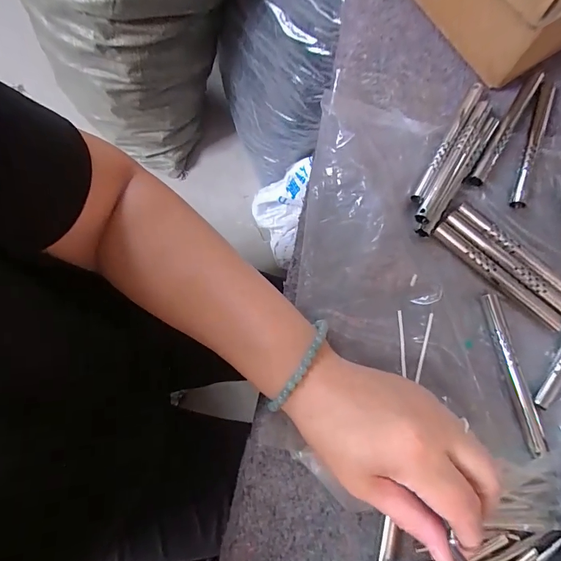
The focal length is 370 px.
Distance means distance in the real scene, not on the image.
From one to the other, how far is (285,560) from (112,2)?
69.1 centimetres

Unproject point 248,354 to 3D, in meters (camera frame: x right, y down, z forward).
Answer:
(-0.019, 0.045, 0.222)

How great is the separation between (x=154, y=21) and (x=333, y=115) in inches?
18.46

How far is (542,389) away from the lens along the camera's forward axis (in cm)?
25.1

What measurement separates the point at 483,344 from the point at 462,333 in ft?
0.063

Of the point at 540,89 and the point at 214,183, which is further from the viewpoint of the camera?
the point at 214,183

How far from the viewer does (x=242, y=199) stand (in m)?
0.951

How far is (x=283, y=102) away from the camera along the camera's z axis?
0.651 meters

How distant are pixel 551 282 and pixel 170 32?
63.9 centimetres

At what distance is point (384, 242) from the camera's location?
268 millimetres

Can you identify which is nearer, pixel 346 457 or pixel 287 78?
pixel 346 457

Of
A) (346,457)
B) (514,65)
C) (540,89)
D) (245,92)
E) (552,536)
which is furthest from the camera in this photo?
(245,92)

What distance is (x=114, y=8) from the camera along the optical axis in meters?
0.538

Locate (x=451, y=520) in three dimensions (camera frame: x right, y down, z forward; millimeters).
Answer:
(80, 112, 171)

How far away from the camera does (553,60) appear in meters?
0.301

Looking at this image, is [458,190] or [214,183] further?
[214,183]

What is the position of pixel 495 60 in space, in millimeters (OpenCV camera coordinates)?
(159, -163, 272)

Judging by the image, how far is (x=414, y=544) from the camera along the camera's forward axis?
0.235m

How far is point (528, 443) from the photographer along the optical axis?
24.2 centimetres

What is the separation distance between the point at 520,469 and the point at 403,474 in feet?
0.382

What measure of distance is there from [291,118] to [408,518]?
637mm

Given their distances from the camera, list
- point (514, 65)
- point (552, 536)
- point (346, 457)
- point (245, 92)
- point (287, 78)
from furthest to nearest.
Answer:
point (245, 92), point (287, 78), point (514, 65), point (552, 536), point (346, 457)

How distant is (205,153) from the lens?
0.971 meters
